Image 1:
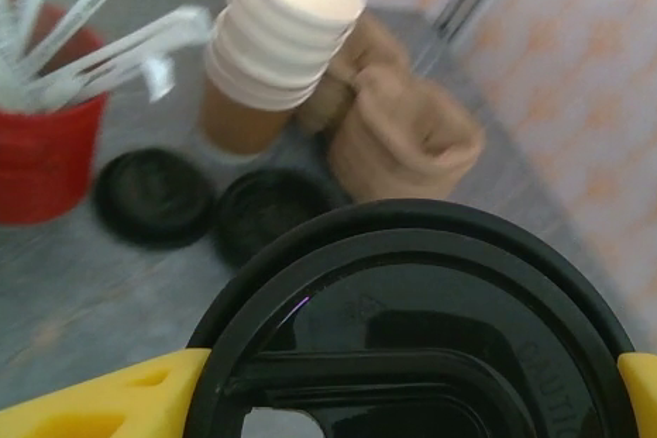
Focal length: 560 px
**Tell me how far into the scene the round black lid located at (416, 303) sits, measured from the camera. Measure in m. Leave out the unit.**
0.093

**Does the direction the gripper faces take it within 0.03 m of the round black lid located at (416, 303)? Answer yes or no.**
Yes

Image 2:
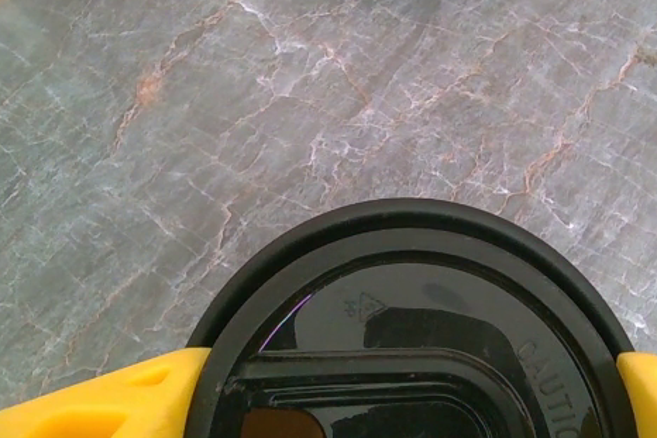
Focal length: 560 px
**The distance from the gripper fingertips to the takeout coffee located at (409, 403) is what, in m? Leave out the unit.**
0.005

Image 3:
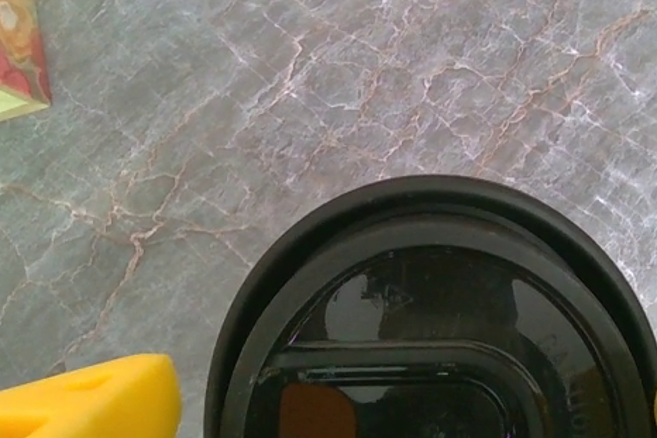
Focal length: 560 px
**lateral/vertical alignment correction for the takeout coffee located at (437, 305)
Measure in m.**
0.004 right; 0.011 up

